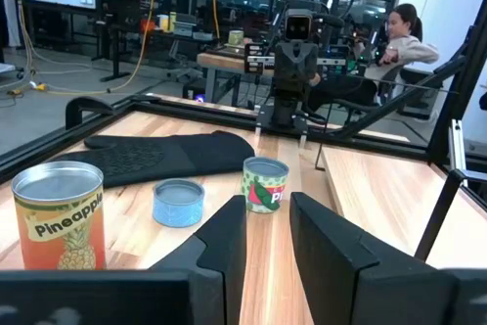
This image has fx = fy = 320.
Q: Does the blue tin at column 179, row 193 have a width larger than 10 centimetres? (Y/N)
A: N
Q: Which of the blue tin at column 179, row 193 or the can at column 57, row 187 is the shorter distance from the camera?
A: The can
